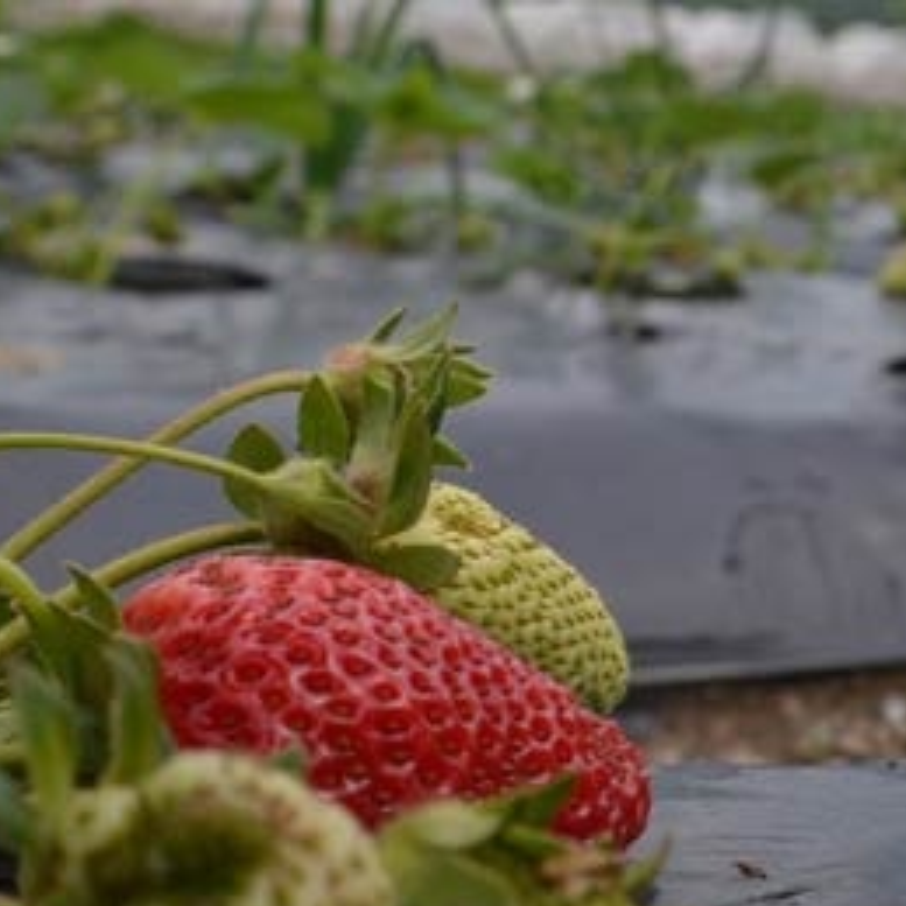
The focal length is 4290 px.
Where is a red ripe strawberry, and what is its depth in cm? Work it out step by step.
Position in the image: (376, 690)
Endpoints: (131, 606), (648, 788)
Apparent span = √((648 − 131)² + (788 − 606)²) = 548 px
Actual span ≈ 4.6 cm
Depth = focal length × actual span ÷ apparent span = 4290 × 4.6 ÷ 548 = 36.0 cm
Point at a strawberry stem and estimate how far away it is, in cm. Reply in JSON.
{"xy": [89, 501], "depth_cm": 38.6}
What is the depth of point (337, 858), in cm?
31.0
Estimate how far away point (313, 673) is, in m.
0.357
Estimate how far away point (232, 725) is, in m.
0.357
